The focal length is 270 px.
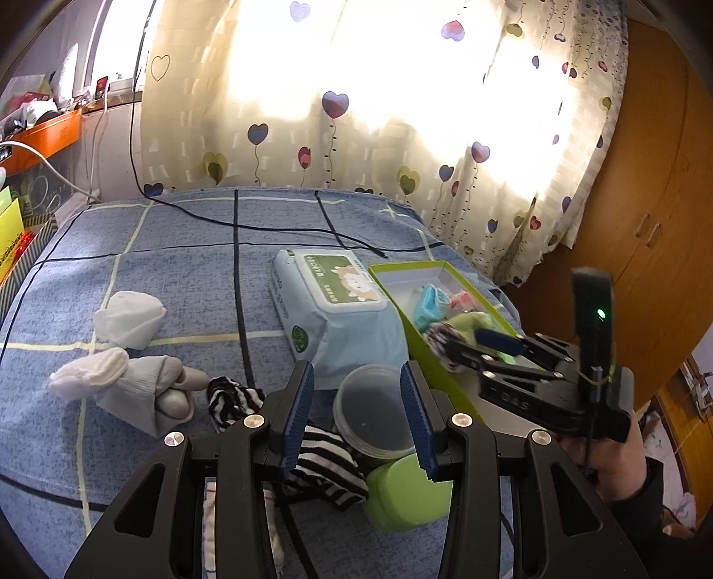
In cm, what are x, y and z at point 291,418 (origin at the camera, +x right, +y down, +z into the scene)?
(-2.0, 3.9, 8.1)

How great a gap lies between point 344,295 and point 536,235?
0.90 meters

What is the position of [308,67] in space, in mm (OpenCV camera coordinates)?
(-93, -468, 399)

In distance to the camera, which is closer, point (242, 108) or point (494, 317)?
point (494, 317)

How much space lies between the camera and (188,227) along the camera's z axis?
14.02 inches

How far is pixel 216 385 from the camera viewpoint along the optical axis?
0.18 m

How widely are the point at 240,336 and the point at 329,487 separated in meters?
0.16

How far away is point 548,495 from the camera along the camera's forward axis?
1.60 inches

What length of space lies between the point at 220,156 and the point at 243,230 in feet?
0.67

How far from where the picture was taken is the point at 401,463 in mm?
143

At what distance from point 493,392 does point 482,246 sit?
0.79m

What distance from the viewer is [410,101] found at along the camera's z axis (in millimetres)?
503

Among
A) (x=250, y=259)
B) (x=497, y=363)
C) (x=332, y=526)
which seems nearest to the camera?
(x=332, y=526)

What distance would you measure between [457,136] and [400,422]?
69.1 cm

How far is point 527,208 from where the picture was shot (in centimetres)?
78.6

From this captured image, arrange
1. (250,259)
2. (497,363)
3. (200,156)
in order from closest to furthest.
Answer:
1. (497,363)
2. (250,259)
3. (200,156)

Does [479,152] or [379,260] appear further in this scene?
[479,152]

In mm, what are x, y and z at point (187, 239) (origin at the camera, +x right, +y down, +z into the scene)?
(-240, -86, 336)

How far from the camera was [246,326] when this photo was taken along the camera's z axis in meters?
0.26

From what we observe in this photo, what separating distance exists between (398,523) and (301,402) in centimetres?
10.7

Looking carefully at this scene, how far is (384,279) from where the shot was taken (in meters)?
0.36

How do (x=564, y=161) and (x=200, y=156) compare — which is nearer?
(x=200, y=156)

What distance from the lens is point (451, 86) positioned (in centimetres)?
48.1
